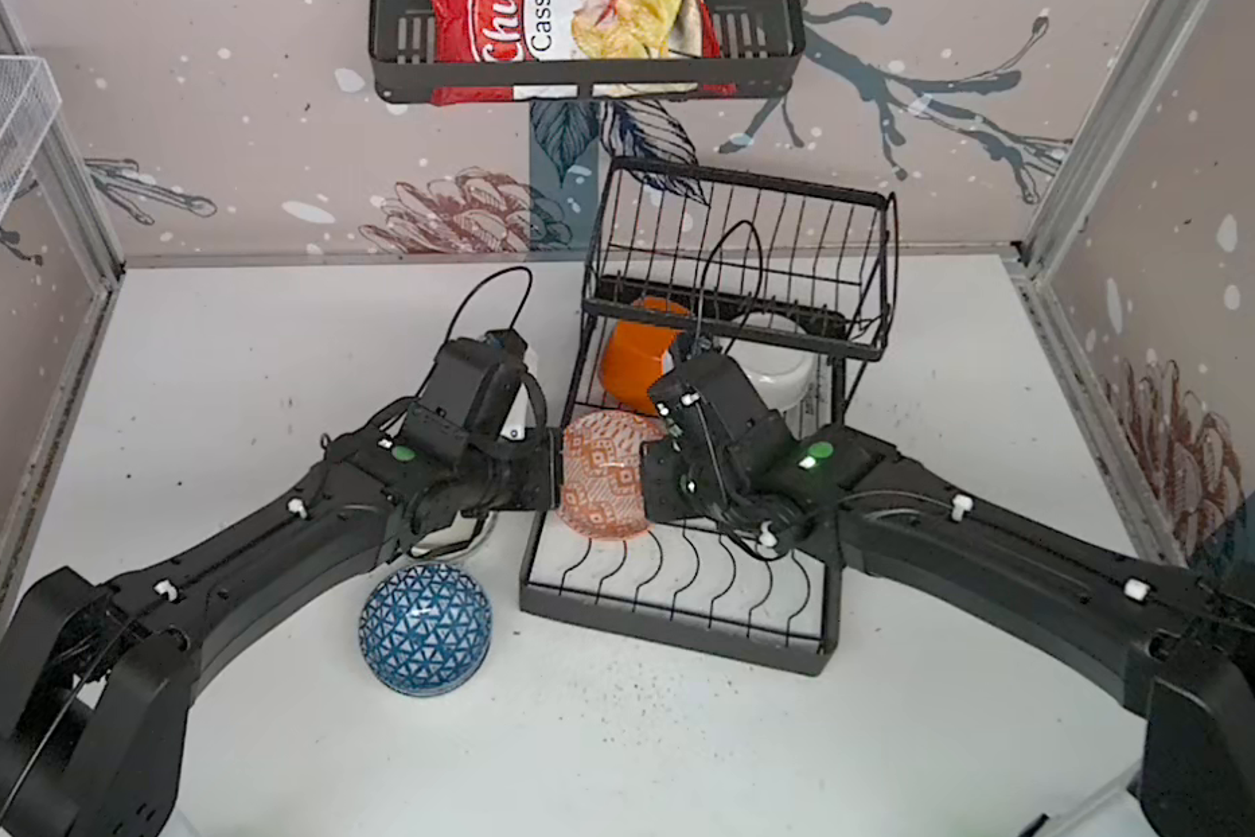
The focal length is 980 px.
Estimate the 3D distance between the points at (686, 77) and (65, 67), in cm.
67.6
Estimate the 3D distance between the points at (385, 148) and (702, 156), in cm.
38.1
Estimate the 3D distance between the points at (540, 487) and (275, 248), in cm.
63.6
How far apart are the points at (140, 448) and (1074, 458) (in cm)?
101.3
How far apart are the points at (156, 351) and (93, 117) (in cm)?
27.7
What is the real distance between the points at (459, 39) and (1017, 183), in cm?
74.0
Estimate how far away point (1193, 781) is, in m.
0.447
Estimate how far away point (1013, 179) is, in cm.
120.2
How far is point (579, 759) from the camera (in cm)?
85.8
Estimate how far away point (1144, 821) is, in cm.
48.7
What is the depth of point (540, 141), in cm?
116.1
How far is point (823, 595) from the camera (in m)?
0.915
